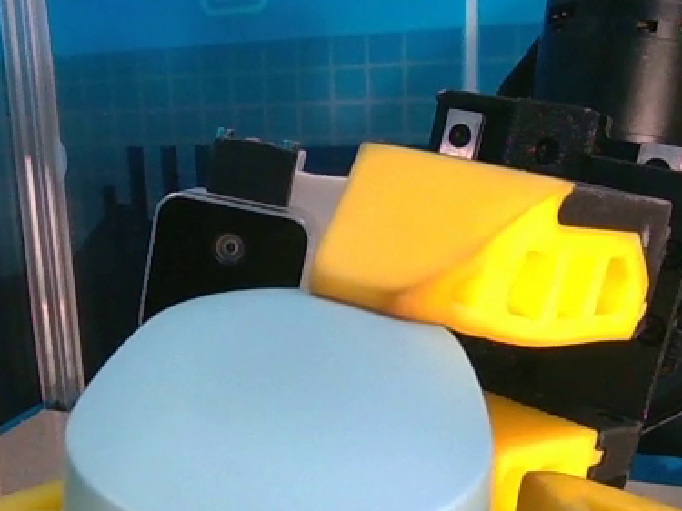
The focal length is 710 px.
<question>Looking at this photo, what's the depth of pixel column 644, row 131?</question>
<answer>Approx. 8 in.</answer>
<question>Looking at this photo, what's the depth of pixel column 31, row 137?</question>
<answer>Approx. 32 in.</answer>
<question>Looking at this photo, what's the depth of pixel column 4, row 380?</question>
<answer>Approx. 32 in.</answer>
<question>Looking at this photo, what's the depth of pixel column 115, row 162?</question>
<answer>Approx. 32 in.</answer>
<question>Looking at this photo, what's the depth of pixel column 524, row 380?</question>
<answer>Approx. 6 in.</answer>
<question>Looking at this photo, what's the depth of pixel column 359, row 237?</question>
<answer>Approx. 4 in.</answer>
